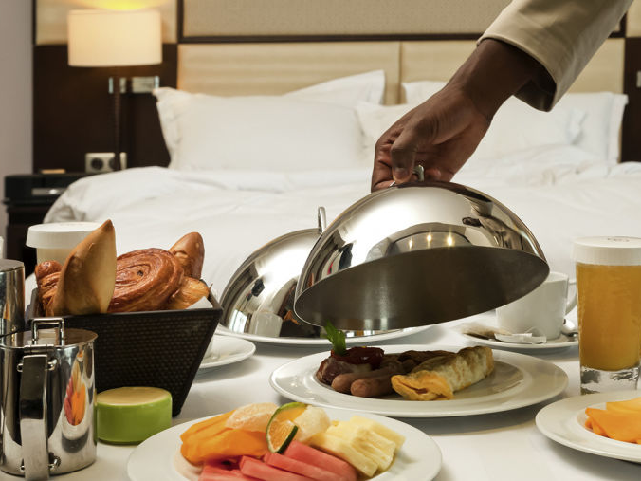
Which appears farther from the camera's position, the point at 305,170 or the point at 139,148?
the point at 139,148

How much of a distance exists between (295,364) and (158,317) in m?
0.24

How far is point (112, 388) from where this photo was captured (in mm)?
841

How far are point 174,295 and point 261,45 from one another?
143 inches

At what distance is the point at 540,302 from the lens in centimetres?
118

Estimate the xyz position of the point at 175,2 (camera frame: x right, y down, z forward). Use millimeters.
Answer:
(-745, -1226, 4338)

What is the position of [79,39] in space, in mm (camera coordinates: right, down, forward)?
(-1118, -931, 3898)

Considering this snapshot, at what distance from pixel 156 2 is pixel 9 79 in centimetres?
87

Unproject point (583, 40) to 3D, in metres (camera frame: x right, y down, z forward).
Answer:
(0.33, -0.25, 1.05)

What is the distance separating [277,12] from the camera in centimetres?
433

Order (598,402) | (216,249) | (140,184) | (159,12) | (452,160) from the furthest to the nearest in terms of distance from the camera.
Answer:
(159,12)
(140,184)
(216,249)
(452,160)
(598,402)

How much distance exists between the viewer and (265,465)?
64 cm

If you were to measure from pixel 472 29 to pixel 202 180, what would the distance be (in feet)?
6.29

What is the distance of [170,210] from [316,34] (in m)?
2.08

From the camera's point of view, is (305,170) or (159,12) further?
(159,12)

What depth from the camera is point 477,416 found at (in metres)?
0.87

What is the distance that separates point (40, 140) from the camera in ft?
14.3

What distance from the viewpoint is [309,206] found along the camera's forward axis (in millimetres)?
2535

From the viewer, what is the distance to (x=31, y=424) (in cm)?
66

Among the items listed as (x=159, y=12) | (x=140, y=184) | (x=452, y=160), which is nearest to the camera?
(x=452, y=160)

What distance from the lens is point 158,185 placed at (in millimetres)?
3035

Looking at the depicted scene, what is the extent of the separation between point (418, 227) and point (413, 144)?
17 cm
